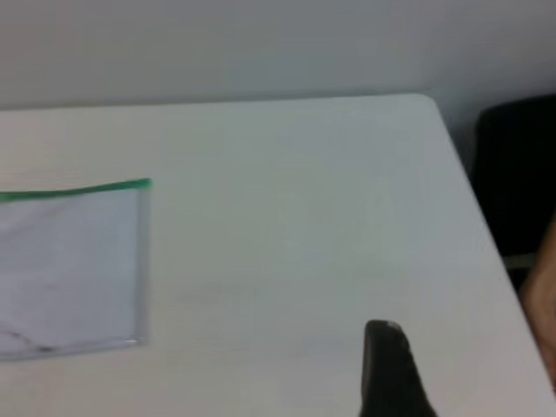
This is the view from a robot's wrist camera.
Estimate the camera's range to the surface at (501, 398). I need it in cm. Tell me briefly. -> In this image, the depth of the surface at (501, 398) is roughly 50.8cm.
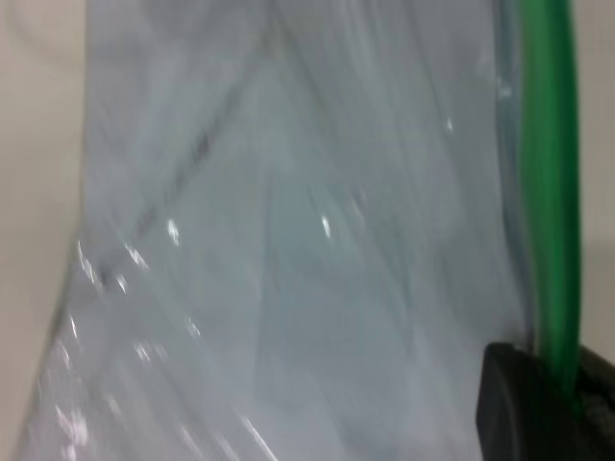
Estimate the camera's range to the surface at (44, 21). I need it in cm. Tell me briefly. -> In this image, the depth of the surface at (44, 21) is roughly 28.0cm.
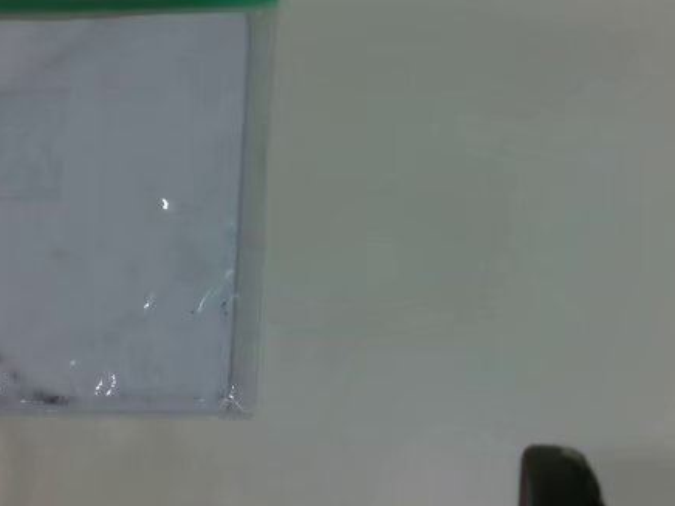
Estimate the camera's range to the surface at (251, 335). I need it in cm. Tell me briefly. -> In this image, the depth of the surface at (251, 335) is roughly 48.6cm.
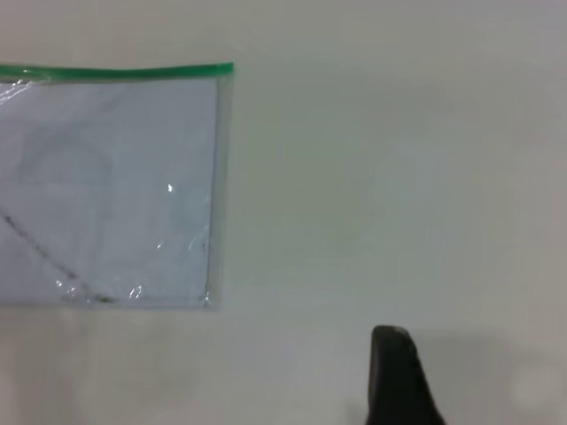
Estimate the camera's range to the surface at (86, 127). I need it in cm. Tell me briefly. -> In this image, the depth of the surface at (86, 127) is roughly 53.9cm.
